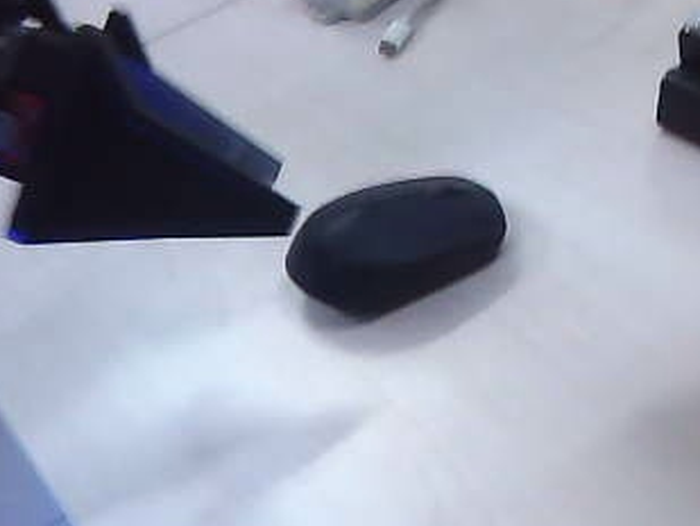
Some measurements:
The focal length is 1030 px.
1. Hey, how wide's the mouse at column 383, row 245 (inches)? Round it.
~2 in.
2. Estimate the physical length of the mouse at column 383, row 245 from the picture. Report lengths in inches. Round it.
~4 in.
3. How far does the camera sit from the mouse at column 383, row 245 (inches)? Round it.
~17 in.
